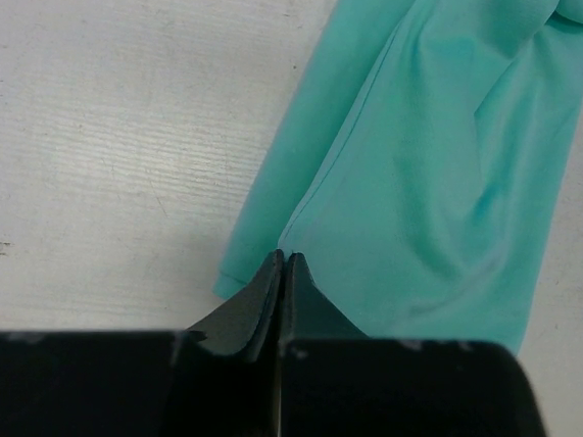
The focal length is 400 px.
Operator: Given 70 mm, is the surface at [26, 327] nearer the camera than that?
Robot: no
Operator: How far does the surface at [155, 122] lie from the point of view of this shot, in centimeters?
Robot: roughly 18.6 cm
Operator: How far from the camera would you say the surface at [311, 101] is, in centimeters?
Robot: roughly 19.8 cm
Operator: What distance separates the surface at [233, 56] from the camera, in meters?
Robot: roughly 0.193 m
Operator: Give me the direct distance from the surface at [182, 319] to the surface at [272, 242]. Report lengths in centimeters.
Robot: roughly 5.5 cm
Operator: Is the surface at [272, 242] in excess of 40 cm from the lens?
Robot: no
